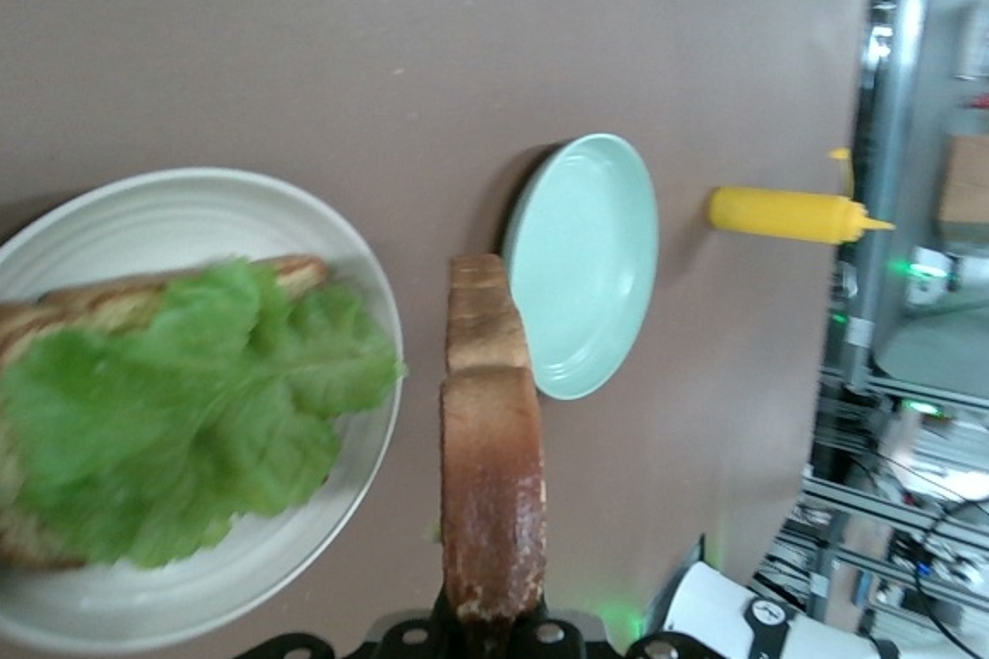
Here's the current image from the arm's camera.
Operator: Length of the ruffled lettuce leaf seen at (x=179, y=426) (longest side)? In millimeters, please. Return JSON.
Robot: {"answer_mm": 161}
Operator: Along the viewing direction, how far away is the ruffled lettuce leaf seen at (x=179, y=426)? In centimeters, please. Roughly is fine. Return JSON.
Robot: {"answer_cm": 25}
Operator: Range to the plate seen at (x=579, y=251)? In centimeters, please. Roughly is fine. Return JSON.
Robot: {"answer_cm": 52}
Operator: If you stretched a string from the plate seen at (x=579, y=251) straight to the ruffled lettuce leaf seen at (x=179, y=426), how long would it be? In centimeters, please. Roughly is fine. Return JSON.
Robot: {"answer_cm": 34}
